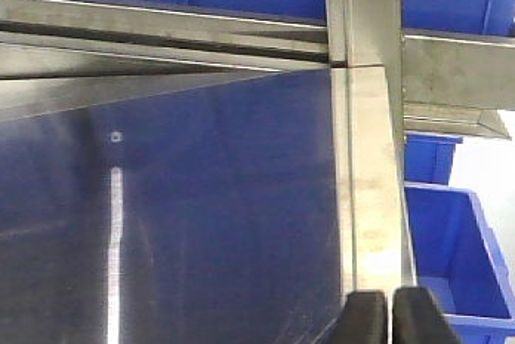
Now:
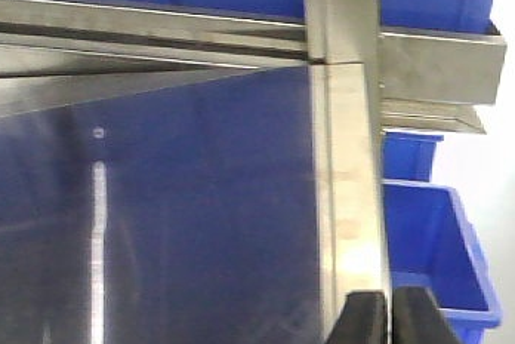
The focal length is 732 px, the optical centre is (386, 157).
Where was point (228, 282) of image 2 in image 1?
[250, 293]
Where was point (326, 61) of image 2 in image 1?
[347, 64]
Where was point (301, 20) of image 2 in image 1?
[322, 21]
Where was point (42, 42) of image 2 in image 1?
[59, 43]
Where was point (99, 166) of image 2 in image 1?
[117, 172]
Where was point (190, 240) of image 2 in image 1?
[210, 249]
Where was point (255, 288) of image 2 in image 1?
[277, 300]
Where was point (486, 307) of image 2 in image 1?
[508, 315]
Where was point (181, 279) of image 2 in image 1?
[201, 290]
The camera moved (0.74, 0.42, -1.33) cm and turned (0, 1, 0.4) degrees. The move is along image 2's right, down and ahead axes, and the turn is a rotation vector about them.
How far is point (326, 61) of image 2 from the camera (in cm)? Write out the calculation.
Same point in image 1: (347, 64)
Lens distortion: small
Corrected for the turn = (347, 64) rotated by (0, -1, -0.4) degrees = (334, 64)
Parallax in x = 334 - 326 = 8 px, too small to triangulate
Depth by eye ≈ 66.1 cm
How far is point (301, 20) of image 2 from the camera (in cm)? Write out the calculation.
Same point in image 1: (322, 21)
Lens distortion: small
Corrected for the turn = (322, 21) rotated by (0, -1, -0.4) degrees = (308, 21)
Parallax in x = 308 - 301 = 7 px, too small to triangulate
Depth by eye ≈ 69.9 cm
